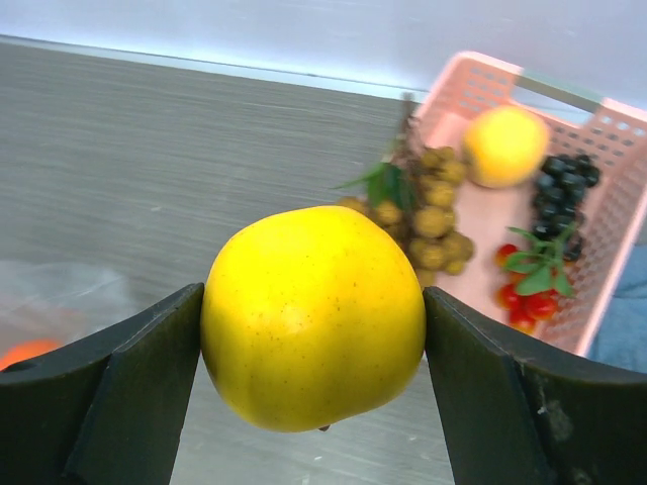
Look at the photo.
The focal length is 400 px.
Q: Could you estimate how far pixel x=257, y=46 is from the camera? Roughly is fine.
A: 52 cm.
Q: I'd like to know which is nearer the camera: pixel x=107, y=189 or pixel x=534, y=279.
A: Pixel x=534, y=279.
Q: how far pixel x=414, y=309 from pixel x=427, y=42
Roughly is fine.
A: 42 cm.
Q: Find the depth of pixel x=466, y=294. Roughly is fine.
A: 39 cm.
